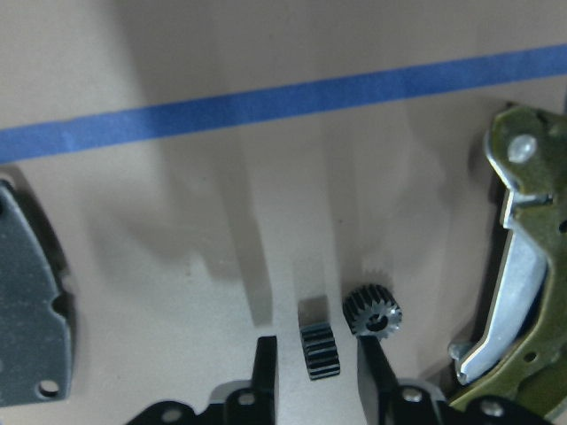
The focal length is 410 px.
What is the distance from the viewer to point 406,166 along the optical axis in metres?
0.147

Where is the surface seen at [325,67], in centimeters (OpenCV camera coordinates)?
(1.2, -4.6, 12.8)

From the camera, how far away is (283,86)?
0.421 ft

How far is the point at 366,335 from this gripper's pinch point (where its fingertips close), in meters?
0.022

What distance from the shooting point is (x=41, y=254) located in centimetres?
13.1

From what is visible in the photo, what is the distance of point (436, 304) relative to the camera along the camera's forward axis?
0.585 ft

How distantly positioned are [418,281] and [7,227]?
0.491 feet

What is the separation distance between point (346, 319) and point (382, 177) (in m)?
0.061

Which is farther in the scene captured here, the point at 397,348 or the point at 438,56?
the point at 397,348

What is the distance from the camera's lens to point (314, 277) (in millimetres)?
163

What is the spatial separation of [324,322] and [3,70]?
141 millimetres

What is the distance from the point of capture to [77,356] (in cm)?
16.0

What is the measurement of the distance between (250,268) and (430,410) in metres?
0.077

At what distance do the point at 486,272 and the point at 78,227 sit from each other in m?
0.160

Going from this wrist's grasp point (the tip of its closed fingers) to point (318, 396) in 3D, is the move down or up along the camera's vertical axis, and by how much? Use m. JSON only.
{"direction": "down", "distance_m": 0.028}

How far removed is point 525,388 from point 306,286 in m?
0.114

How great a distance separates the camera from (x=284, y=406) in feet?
0.629

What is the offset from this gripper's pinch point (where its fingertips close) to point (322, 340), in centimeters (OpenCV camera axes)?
(0.2, -0.7, 0.3)

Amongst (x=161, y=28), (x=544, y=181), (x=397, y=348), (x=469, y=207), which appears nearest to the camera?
(x=161, y=28)

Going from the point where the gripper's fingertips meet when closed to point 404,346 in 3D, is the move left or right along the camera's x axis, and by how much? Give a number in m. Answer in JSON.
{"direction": "right", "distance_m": 0.041}

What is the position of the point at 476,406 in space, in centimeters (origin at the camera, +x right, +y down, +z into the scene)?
(4.9, 5.0, 10.6)

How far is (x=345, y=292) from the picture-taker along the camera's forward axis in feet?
0.552

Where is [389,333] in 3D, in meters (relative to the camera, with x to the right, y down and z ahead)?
(0.042, 0.048, 0.167)

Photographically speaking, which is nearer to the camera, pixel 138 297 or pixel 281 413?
pixel 138 297

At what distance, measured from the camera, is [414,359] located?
0.628ft

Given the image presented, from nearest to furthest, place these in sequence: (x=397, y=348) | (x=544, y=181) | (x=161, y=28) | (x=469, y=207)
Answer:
(x=161, y=28), (x=544, y=181), (x=469, y=207), (x=397, y=348)
